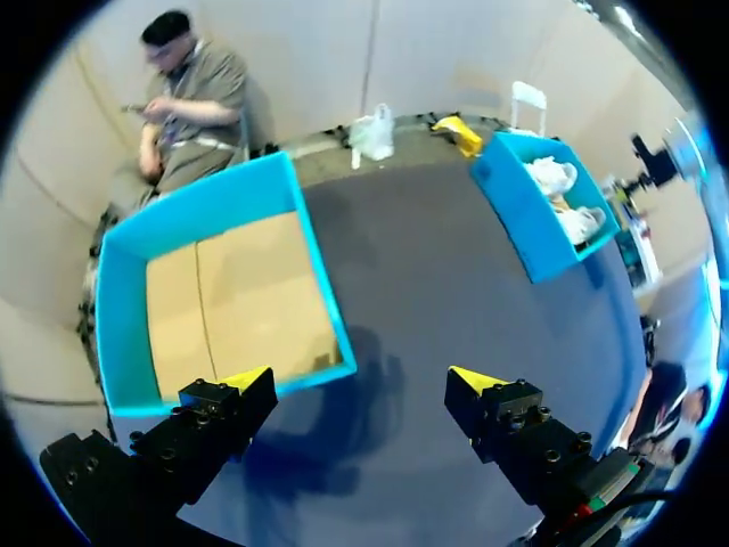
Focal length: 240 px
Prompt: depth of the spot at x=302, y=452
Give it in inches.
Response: 11.6 in.

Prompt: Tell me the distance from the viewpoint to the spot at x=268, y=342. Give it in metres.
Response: 0.342 m.

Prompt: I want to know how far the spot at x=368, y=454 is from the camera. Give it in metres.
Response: 0.304 m.

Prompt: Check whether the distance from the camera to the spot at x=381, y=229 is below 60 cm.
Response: Yes.

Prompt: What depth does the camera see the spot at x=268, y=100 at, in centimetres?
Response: 100.8 cm.

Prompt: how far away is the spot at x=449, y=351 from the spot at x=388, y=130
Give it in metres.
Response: 1.501 m.

